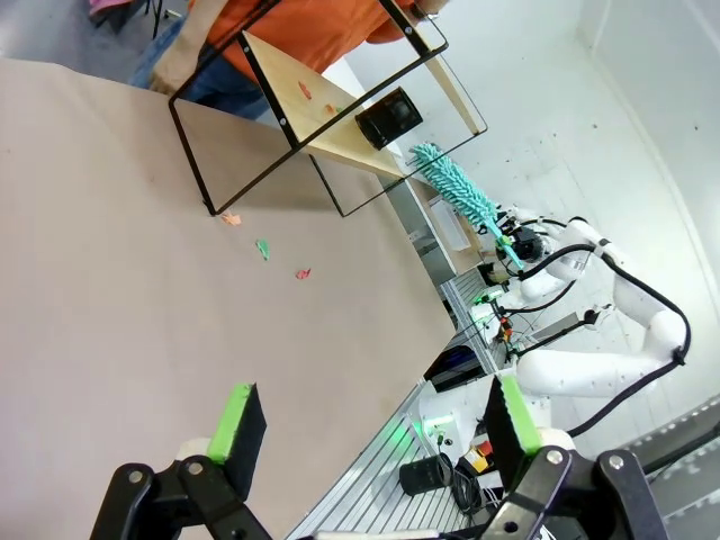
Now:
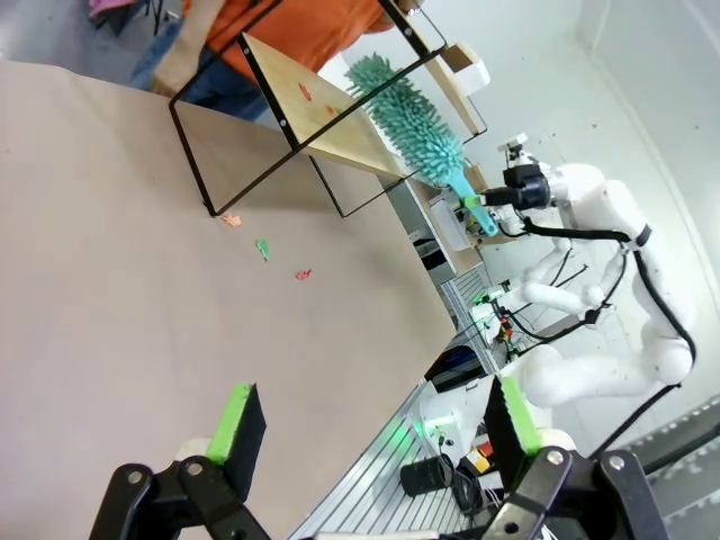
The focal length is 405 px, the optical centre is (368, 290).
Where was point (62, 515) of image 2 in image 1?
[61, 515]
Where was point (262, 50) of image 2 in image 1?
[263, 48]
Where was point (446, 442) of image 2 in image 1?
[445, 442]
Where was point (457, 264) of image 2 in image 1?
[457, 264]
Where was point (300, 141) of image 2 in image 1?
[300, 139]
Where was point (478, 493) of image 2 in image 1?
[477, 492]
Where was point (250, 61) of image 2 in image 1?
[250, 59]
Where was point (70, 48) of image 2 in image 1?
[69, 47]
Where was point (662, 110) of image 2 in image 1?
[662, 111]
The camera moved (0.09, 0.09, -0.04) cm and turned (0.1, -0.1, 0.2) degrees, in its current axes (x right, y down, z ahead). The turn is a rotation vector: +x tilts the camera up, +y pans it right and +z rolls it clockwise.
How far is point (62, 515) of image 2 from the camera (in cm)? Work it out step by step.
Same point in image 1: (61, 515)
Lens distortion: too large to triangulate
Depth by eye ≈ 18.7 cm
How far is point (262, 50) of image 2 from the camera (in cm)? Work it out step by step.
Same point in image 1: (263, 48)
Lens distortion: too large to triangulate
Depth by eye ≈ 47.5 cm
